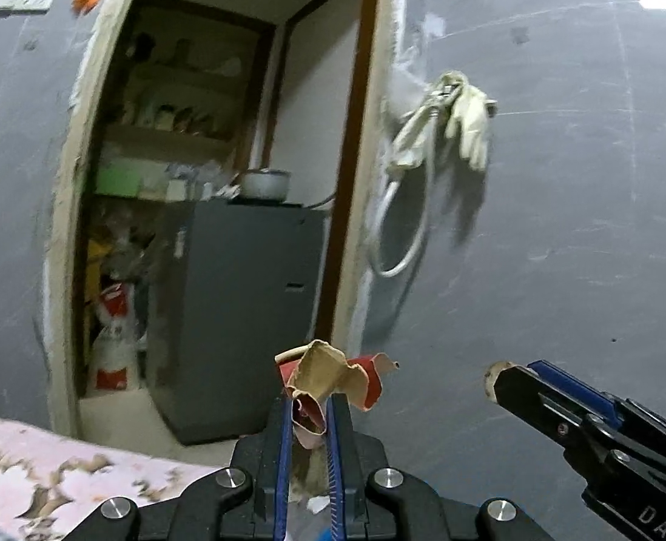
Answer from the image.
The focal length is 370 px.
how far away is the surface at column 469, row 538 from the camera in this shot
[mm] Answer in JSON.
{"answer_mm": 58}
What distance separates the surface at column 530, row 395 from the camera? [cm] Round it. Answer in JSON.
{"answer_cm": 13}
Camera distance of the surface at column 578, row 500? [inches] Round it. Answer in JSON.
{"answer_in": 20}
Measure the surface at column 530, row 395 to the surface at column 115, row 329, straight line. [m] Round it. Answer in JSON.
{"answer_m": 1.62}
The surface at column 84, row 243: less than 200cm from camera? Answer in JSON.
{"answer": true}
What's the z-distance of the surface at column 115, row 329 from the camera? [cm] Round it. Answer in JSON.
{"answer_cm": 139}
